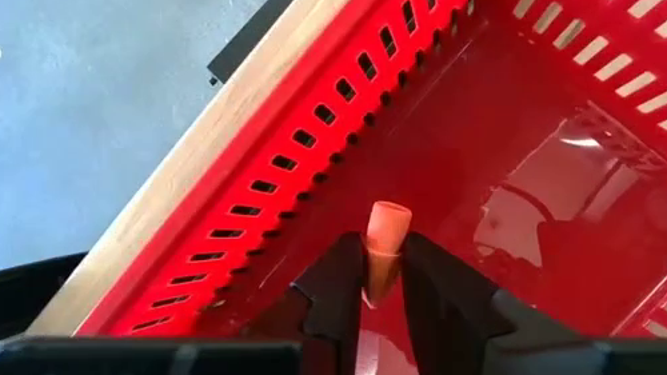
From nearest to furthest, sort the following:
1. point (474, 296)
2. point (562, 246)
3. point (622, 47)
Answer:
point (474, 296) → point (622, 47) → point (562, 246)

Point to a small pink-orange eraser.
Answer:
[384, 242]

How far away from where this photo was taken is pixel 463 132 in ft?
0.414

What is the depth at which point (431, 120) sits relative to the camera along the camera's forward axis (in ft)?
0.418

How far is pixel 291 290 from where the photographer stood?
0.072 m

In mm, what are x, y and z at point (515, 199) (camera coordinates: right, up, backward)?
(53, -3, -124)

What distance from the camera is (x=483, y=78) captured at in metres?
0.125

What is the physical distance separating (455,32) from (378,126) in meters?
0.036

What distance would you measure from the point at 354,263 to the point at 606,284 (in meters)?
0.082

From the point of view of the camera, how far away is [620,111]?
0.381 ft

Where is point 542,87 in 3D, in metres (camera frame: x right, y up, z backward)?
(0.060, 0.029, -0.122)

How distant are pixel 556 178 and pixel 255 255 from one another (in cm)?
9.4

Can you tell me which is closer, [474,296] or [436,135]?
[474,296]

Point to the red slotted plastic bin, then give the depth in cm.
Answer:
[559, 135], 12.1 cm

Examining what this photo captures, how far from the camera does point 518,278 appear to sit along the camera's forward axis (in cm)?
12.3

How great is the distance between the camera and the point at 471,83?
0.412 feet

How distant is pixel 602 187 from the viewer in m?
0.120

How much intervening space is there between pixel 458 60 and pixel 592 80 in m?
0.037

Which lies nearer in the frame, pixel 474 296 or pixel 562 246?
pixel 474 296
